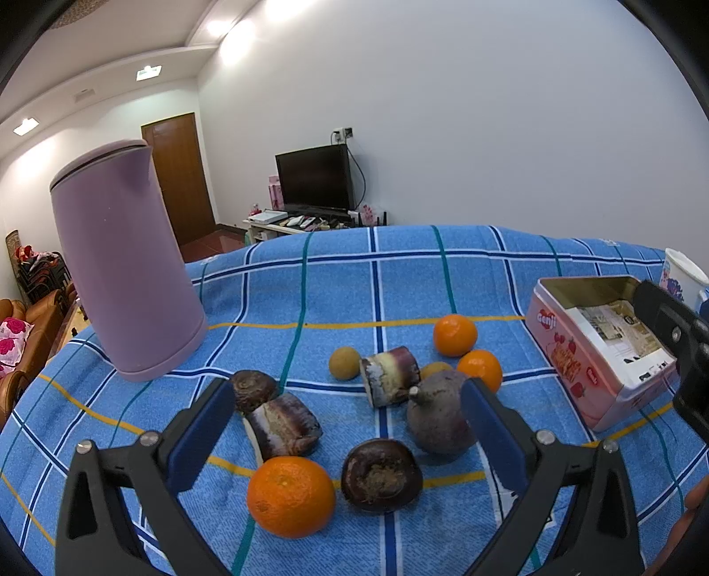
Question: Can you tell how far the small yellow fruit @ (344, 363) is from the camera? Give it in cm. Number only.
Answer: 20

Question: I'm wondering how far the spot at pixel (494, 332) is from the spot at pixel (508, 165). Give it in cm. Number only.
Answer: 117

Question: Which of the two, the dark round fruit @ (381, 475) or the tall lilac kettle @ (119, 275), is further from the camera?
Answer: tall lilac kettle

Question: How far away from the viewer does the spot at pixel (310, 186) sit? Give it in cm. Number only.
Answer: 182

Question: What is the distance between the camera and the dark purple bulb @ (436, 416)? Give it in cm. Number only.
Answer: 13

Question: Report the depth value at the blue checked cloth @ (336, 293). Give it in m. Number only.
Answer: 0.29

